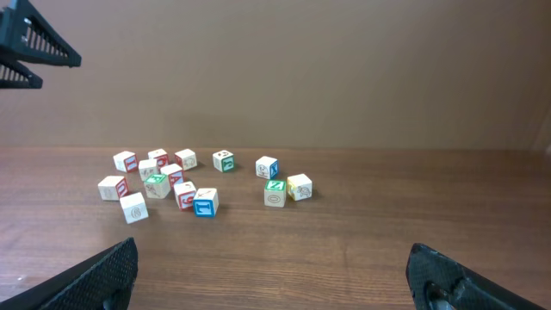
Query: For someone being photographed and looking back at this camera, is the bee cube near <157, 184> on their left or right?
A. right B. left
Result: A
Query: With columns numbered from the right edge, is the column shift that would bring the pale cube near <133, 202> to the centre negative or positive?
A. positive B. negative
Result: B
